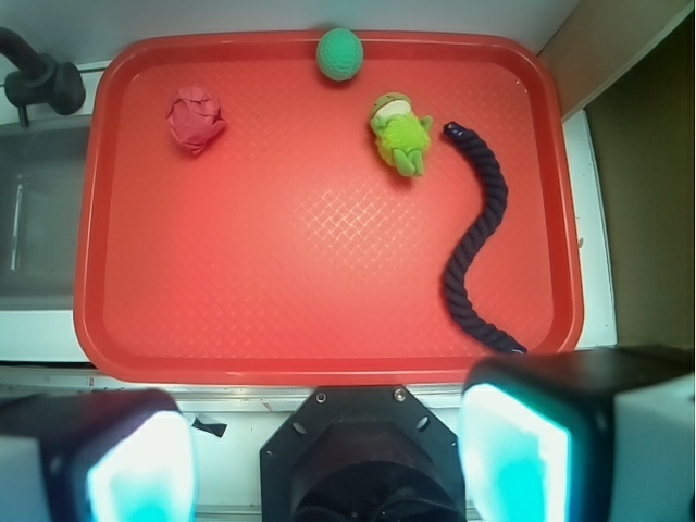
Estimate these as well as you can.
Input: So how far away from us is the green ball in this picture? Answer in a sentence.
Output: I'd estimate 29.3 centimetres.
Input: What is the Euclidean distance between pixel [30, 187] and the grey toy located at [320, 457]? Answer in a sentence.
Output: This image doesn't seem to have a grey toy in it.
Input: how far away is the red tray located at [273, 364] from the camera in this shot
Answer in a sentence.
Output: The red tray located at [273, 364] sits about 28.3 centimetres away.
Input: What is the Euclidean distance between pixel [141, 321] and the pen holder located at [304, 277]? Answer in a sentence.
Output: I don't see any pen holder in this image.
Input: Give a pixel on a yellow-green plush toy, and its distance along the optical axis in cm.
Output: [401, 135], 28.3 centimetres
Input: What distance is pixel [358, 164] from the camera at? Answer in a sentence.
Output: Its depth is about 30.8 centimetres.
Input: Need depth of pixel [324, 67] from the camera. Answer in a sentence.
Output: The depth is 30.2 centimetres.
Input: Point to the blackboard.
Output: The camera can't see the blackboard from here.
